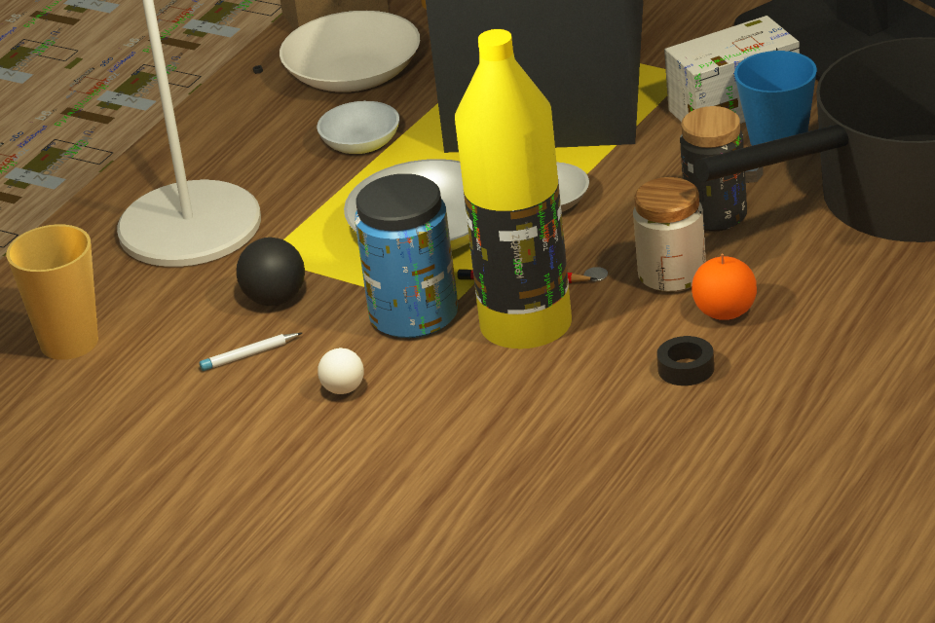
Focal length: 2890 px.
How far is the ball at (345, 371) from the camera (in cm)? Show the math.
Actual size ~ 4.2 cm
Opposite edges: (317, 371), (363, 371)
Size in pixels = 363 - 317 = 46 px
Distance from the camera = focal length * actual size / size in pixels = 2890 * 4.2 / 46 = 263.9 cm
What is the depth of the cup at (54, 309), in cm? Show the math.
Actual size ~ 12.9 cm
Opposite edges: (46, 226), (59, 360)
Size in pixels = sqrt((59 - 46)**2 + (360 - 226)**2) = 135 px
Distance from the camera = focal length * actual size / size in pixels = 2890 * 12.9 / 135 = 276.2 cm
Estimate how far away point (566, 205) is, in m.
2.872
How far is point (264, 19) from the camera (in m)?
5.193
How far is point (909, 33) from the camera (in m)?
3.101
